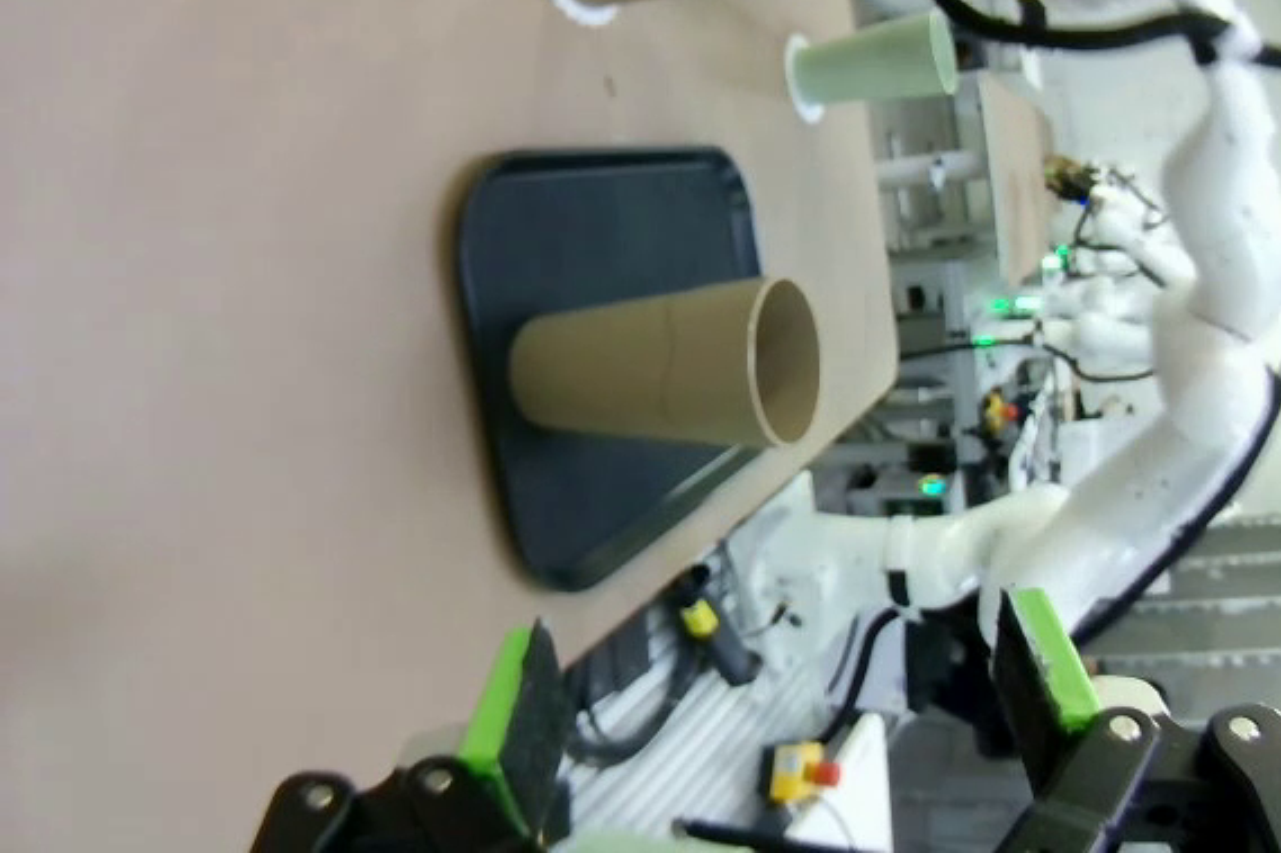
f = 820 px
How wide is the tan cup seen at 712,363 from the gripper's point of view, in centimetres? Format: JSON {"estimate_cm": 7.0}
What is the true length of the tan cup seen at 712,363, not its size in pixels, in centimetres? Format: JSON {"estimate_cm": 16.9}
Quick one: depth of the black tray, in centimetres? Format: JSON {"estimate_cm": 50.0}
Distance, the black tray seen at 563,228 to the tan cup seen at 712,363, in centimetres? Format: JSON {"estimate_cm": 17.7}
